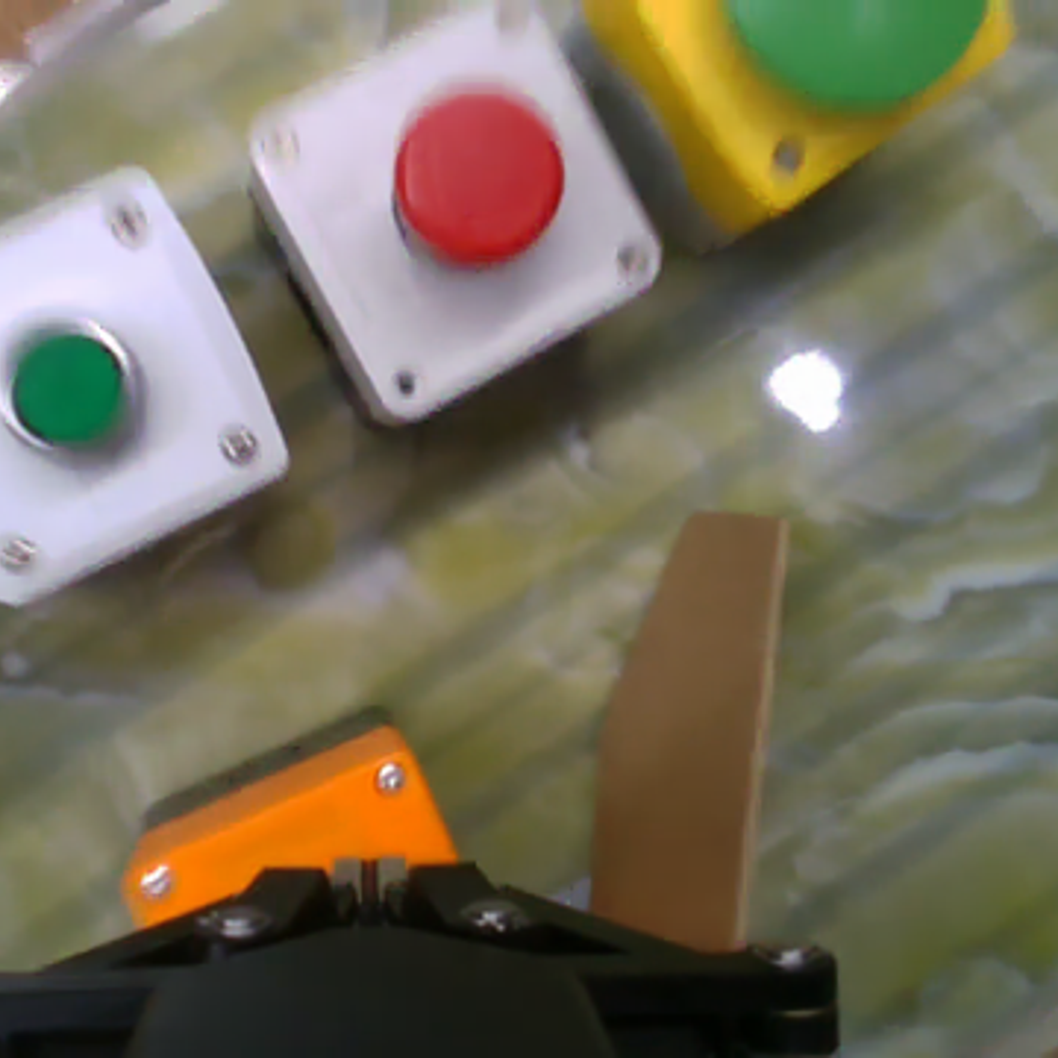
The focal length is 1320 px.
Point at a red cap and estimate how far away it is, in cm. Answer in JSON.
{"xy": [477, 163], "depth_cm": 28.8}
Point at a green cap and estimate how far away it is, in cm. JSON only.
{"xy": [856, 54], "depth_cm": 30.7}
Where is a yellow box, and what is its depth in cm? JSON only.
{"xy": [739, 121], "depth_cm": 32.0}
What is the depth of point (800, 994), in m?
0.121
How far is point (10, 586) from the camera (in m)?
0.302
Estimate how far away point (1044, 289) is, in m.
0.403
